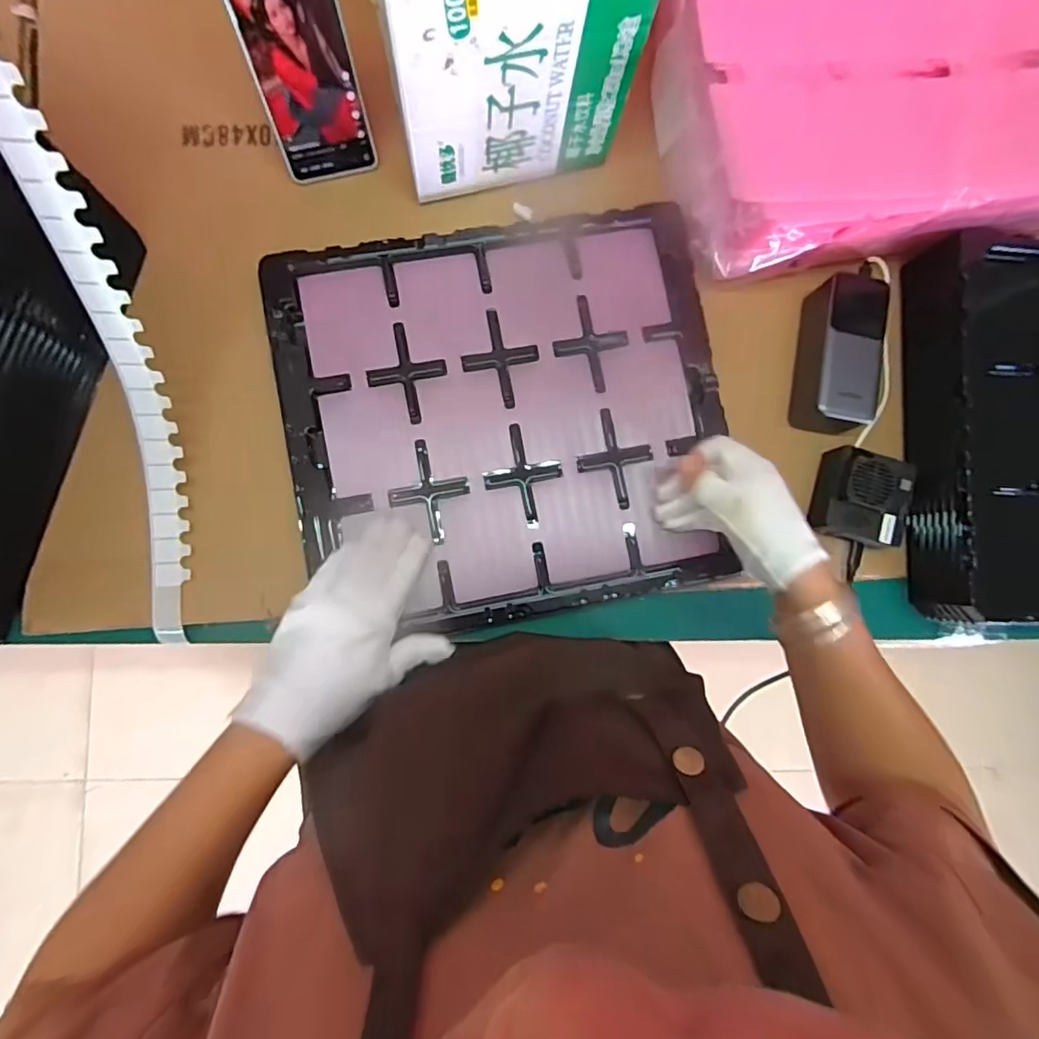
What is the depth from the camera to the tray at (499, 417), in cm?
47.9
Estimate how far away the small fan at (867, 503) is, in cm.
49.4
